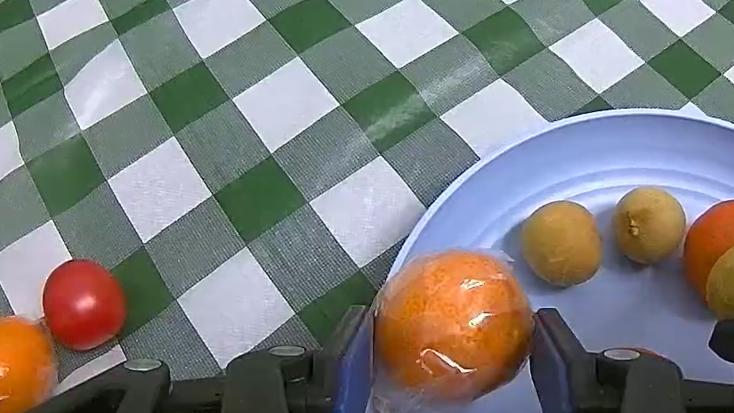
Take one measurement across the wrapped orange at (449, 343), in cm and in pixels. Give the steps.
Physical span ≈ 3.5 cm
Edges: (425, 254), (465, 403)
Apparent span = √((465 - 425)² + (403 - 254)²) = 154 px
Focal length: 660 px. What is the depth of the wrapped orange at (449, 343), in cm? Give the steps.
Distance = focal length × physical span / apparent span = 660 × 3.5 / 154 = 15.0 cm
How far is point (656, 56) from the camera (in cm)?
28.9
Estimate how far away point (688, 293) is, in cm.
22.3
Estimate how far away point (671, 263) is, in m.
0.228
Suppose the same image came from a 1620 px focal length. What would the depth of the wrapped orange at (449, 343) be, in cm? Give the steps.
Distance = focal length × physical span / apparent span = 1620 × 3.5 / 154 = 36.8 cm
